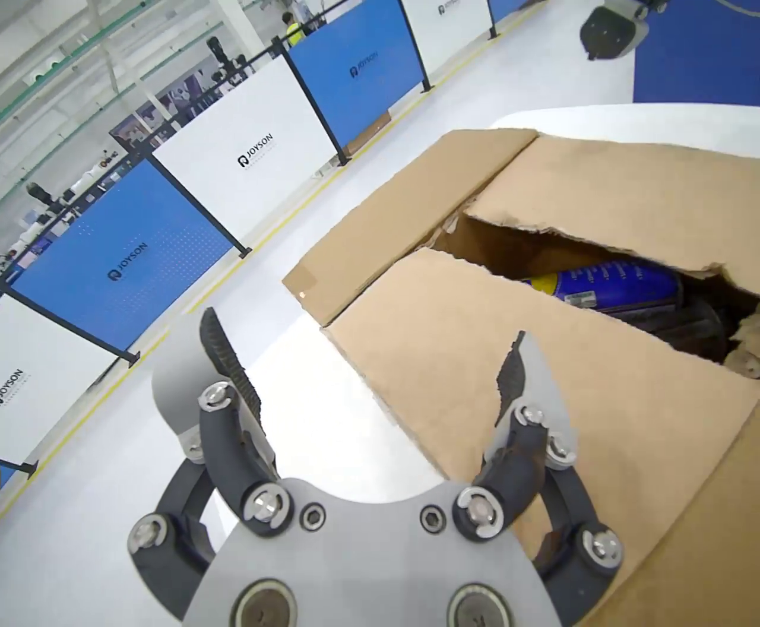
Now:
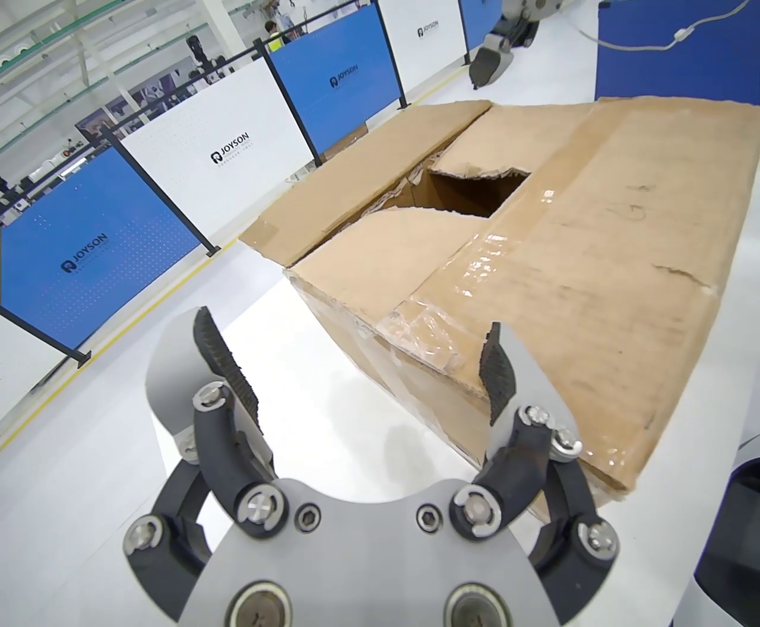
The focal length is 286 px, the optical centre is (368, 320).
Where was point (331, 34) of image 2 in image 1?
[349, 22]
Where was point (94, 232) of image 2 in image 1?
[135, 241]
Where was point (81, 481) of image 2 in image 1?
[136, 474]
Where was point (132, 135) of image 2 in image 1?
[164, 144]
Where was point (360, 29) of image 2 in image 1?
[378, 14]
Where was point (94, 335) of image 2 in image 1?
[141, 336]
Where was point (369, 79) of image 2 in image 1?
[390, 64]
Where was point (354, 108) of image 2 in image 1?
[376, 96]
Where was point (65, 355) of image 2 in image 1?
[116, 356]
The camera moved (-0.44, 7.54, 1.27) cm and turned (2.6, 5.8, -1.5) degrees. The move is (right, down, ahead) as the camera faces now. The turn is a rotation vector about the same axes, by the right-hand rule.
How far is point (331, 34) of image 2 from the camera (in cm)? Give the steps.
Same point in image 1: (349, 22)
Lens distortion: too large to triangulate
Depth by eye ~ 262.2 cm
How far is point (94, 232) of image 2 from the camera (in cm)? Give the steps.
Same point in image 1: (135, 241)
Lens distortion: too large to triangulate
Depth by eye ~ 203.8 cm
